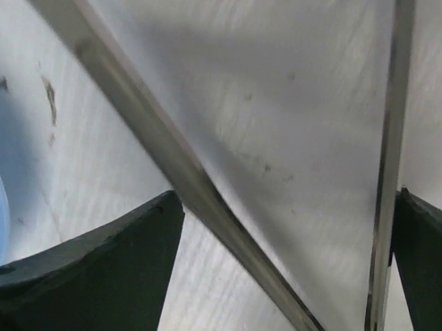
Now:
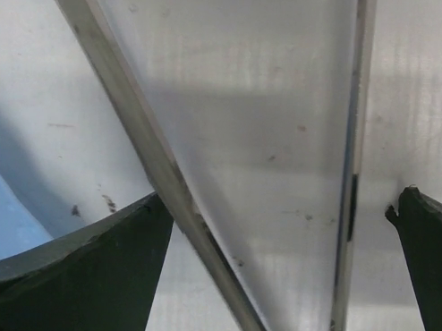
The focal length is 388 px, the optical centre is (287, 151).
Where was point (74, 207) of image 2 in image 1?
[3, 81]
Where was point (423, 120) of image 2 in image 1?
[417, 109]
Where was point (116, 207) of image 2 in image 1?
[55, 95]
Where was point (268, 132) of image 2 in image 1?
[253, 68]
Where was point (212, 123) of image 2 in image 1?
[192, 37]
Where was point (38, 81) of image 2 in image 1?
out of view
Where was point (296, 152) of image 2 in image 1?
[276, 99]
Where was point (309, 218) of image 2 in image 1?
[267, 169]
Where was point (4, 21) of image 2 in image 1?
out of view
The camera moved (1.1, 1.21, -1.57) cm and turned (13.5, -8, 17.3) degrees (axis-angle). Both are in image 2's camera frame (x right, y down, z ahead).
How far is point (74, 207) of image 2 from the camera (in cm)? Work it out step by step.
Same point in image 1: (3, 81)
Lens distortion: small
With the camera's turn undone = (3, 81) rotated by (-13.5, 8, -17.3) degrees = (82, 247)
Shift in y = 247 - 207 = 40 px
Pixels from centre = 247 - 151 = 96 px
Depth = (focal length · move down - pixels from centre · move ahead) / shift = (388 · 1.21 - 96 · (-1.57)) / 40 = (469.48 - (-150.72)) / 40 = 620.2 / 40 = 15.5 cm
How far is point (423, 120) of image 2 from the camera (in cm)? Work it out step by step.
Same point in image 1: (417, 109)
Lens distortion: small
With the camera's turn undone = (417, 109) rotated by (-13.5, 8, -17.3) degrees = (473, 153)
Shift in x = 473 - 423 = 50 px
Pixels from centre = 473 - 287 = 186 px
Depth = (focal length · move right - pixels from centre · move ahead) / shift = (388 · 1.1 - 186 · (-1.57)) / 50 = (426.8 - (-292.02)) / 50 = 718.82 / 50 = 14.4 cm
